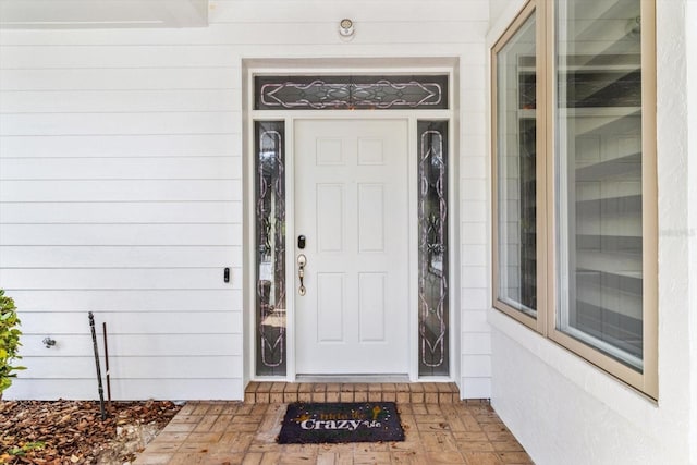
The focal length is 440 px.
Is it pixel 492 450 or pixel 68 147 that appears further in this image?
pixel 68 147

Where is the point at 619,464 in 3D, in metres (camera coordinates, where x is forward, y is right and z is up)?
(1.57, 0.97, -0.83)

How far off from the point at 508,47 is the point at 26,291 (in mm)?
3606

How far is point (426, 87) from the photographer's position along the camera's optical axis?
3197 mm

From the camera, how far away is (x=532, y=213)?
238cm

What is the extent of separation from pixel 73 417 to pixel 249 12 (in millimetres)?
2928

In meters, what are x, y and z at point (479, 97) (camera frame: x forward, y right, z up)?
(3.02, 0.91, 0.93)

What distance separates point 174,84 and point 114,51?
0.47 m

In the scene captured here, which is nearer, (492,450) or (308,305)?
(492,450)

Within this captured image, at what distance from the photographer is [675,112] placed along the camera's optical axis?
1.27 metres

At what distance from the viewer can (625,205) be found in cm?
159

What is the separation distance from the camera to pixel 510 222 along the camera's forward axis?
2.71 m

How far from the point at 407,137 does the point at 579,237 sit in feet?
5.12

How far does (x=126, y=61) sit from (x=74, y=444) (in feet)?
8.05

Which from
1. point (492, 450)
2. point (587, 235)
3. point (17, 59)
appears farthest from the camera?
point (17, 59)

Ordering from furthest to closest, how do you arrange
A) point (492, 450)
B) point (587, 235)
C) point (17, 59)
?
point (17, 59), point (492, 450), point (587, 235)

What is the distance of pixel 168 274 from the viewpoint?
9.98 feet

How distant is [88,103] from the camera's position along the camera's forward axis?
303 centimetres

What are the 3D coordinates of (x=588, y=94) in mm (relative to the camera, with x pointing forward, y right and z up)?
(1877, 1031, 594)

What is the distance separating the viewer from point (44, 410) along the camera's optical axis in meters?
2.92

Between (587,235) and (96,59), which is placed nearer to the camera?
(587,235)

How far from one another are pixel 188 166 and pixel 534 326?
7.87ft

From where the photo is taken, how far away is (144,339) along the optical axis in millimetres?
3043
